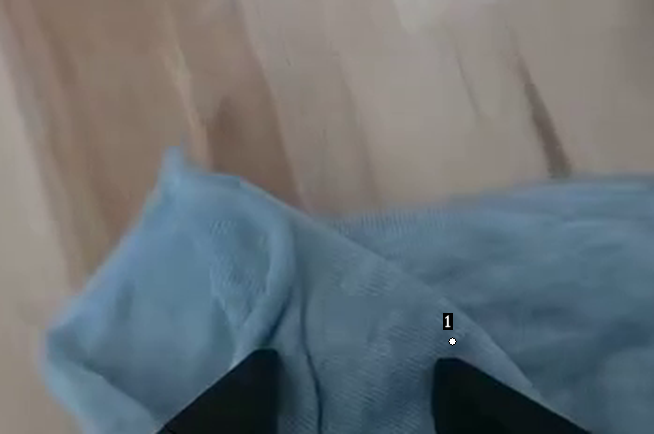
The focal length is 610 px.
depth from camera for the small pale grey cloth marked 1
4 inches
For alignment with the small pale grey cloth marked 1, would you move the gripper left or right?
Right
